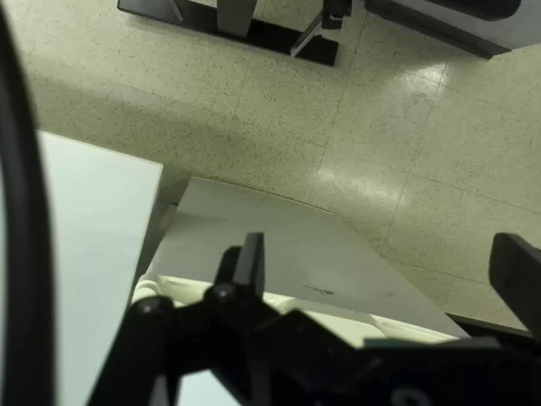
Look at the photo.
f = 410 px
### Between the surface at (380, 135) and the surface at (139, 38), how far is it? Answer in cm. Number only.
85

### What distance separates the surface at (380, 135) from the camera? Answer in cm. Number only.
144

### Camera-to-surface at (150, 29) range? Answer in cm. Number only.
132

### How far does the surface at (249, 210) sit from the surface at (502, 321)? Answer in cm. Number only.
122

### i need the depth for the surface at (249, 210)
Answer in cm. Number only.
108

